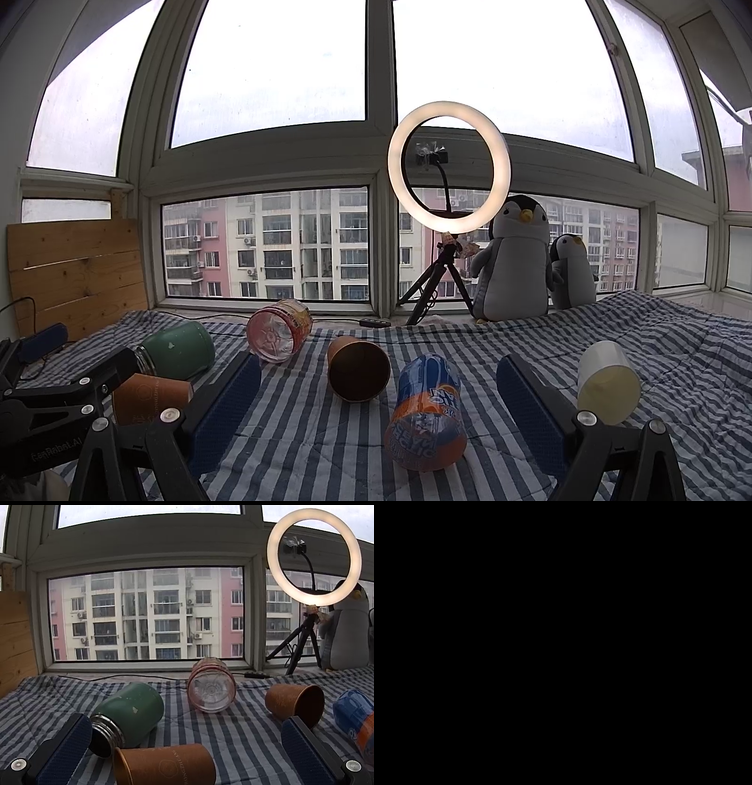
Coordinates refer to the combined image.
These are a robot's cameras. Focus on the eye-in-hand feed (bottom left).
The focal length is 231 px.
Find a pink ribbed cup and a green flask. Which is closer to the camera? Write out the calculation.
Pink ribbed cup: pixel (211, 690), depth ≈ 38.5 cm
Green flask: pixel (129, 714), depth ≈ 27.4 cm
Comparison: 27.4 < 38.5
Closer: green flask
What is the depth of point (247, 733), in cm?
31.6
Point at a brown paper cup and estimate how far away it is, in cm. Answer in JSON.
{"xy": [165, 777], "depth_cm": 16.8}
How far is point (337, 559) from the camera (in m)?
0.573
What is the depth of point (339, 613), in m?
0.583
